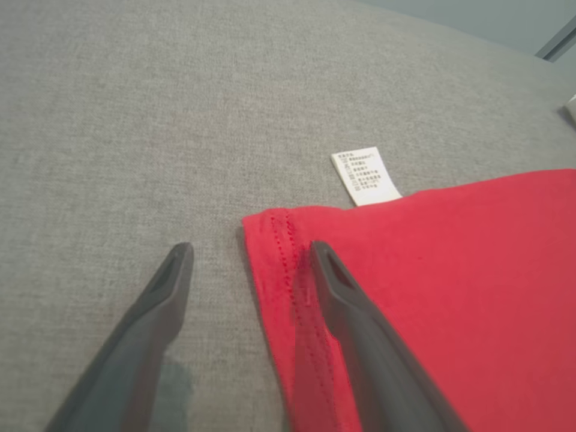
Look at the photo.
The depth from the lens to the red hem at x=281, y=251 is 4 in.
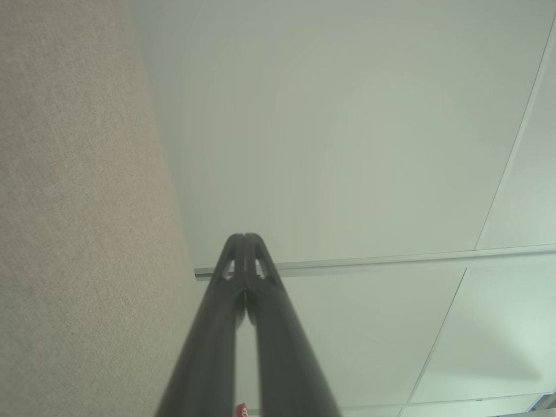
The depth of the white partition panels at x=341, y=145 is 32 in.
